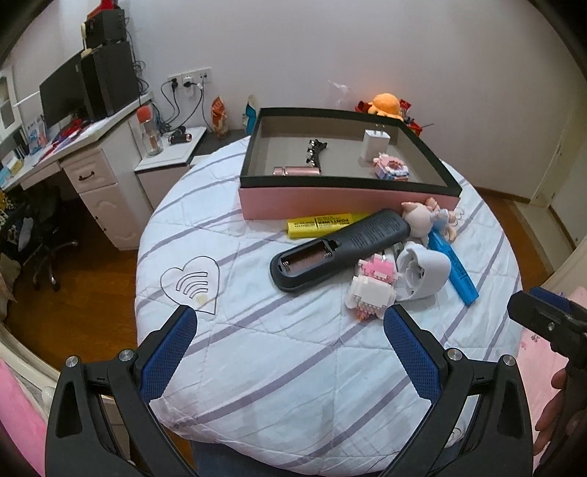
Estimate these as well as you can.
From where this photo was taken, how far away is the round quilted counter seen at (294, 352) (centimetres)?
The range from the camera to the round quilted counter seen at (294, 352) is 16.8 cm.

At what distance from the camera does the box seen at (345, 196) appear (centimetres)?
The distance between the lens and the box seen at (345, 196) is 23.8 cm.

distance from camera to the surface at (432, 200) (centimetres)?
Judging by eye, the surface at (432, 200) is 23.1 cm from the camera.

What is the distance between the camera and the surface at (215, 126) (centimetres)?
The camera sees the surface at (215, 126) at a depth of 103.2 cm.

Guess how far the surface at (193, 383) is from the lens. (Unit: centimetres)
From the viewpoint of this photo, the surface at (193, 383) is 14.8 cm away.

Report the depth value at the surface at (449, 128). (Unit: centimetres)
The surface at (449, 128) lies at roughly 110.2 cm from the camera.

